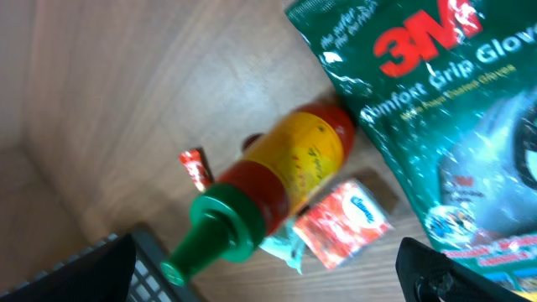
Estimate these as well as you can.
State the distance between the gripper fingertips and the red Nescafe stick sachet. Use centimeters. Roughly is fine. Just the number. 28
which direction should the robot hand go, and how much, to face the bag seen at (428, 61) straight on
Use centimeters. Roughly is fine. right 10, up 5
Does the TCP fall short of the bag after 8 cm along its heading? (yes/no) Yes.
